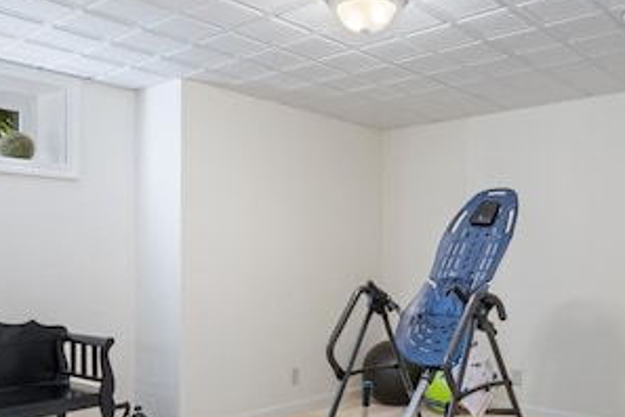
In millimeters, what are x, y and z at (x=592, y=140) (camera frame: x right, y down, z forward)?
(1984, -473, 4572)

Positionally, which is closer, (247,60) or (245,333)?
(247,60)

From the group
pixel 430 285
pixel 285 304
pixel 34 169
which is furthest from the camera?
pixel 285 304

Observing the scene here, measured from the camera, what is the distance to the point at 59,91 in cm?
436

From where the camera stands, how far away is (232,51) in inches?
148

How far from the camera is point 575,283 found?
458 cm

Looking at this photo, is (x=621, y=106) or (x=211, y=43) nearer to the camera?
(x=211, y=43)

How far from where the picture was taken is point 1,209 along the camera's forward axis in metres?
4.00

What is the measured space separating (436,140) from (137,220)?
8.24 feet

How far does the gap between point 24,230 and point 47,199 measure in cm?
25

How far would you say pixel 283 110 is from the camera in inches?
198

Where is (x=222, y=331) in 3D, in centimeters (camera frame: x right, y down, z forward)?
(-62, 87, 450)

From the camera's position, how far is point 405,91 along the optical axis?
4.53 m

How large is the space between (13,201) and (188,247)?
107 cm

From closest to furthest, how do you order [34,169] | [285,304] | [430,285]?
[430,285] → [34,169] → [285,304]

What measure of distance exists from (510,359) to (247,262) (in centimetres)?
214

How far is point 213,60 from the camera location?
3941 mm

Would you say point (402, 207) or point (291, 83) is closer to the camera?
point (291, 83)

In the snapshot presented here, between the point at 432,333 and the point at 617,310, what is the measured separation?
6.02 feet

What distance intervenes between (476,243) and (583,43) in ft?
3.98

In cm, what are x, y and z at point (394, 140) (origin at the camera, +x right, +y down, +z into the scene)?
(74, -59, 581)

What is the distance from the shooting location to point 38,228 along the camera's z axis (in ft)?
13.6

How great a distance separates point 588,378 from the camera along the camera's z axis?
443 centimetres
